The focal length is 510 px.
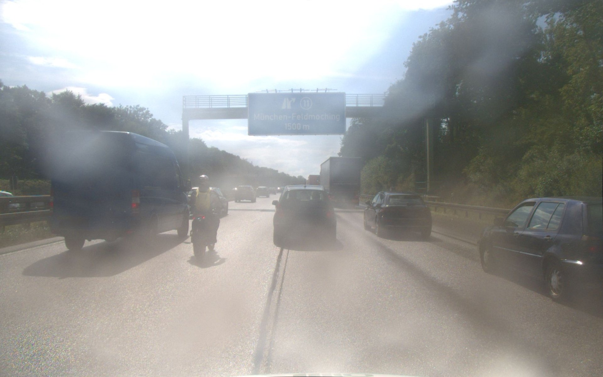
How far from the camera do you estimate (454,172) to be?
4346cm

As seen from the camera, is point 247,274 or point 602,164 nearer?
point 247,274

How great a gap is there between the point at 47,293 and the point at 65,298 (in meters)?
0.70

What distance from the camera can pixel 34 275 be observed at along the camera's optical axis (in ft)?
28.2

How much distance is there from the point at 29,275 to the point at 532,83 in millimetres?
44563

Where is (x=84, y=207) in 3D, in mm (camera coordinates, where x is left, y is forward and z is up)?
(4689, 10716, -447)

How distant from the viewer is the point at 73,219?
10.8m

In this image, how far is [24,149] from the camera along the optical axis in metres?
70.1

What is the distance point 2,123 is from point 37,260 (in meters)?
66.8

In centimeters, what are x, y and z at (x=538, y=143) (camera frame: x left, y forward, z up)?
(-1385, 3029, 242)

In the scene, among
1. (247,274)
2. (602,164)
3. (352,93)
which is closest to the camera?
(247,274)

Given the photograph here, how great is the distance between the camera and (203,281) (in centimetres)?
826

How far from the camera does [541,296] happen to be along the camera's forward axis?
7.34 metres

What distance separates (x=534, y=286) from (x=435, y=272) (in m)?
1.86

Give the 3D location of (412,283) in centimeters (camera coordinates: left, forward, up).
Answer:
(-173, 825, -152)

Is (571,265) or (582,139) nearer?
(571,265)

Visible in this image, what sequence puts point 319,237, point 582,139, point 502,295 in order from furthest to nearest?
point 582,139 > point 319,237 > point 502,295

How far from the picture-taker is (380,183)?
240 ft

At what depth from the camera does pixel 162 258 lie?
35.1 feet

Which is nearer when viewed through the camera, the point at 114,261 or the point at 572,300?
the point at 572,300

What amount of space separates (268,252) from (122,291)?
16.7ft

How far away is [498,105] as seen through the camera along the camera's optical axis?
4844 centimetres

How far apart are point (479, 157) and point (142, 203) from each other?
31.6 meters
